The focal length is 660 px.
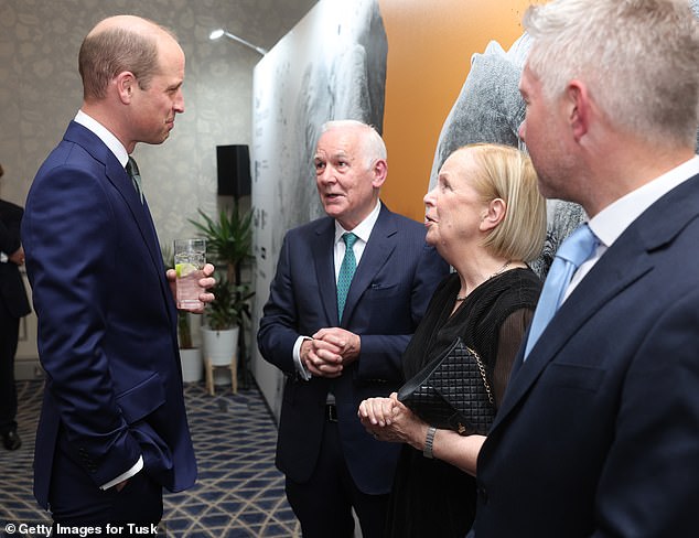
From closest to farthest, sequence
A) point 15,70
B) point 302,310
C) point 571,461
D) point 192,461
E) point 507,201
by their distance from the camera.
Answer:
1. point 571,461
2. point 507,201
3. point 192,461
4. point 302,310
5. point 15,70

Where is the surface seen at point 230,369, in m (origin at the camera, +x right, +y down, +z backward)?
(-1.08, 0.92, -6.05)

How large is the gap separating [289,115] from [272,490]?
97.9 inches

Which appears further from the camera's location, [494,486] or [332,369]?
[332,369]

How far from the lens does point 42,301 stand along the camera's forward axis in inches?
59.9

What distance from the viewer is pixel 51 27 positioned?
609 cm

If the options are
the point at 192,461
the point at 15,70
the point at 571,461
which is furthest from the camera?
the point at 15,70

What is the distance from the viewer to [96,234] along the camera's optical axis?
5.06ft

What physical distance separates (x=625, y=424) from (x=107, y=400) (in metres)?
1.20

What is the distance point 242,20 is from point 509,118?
5412 millimetres

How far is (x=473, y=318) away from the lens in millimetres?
1397

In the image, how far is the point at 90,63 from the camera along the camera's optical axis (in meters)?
1.69

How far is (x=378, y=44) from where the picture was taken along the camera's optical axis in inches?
113

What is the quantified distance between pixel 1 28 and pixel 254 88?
232 centimetres

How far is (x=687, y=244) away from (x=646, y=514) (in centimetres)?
31

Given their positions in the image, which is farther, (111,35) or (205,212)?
(205,212)

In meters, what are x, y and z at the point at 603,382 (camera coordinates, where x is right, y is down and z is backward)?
(0.31, 0.14, -0.80)

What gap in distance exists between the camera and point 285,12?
662cm

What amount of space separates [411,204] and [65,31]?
4.97 m

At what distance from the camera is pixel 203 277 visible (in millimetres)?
1949

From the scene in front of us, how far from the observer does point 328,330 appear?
2.04 meters

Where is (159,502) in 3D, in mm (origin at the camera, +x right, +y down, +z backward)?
(-516, 633, -1793)

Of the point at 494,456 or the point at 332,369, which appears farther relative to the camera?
the point at 332,369
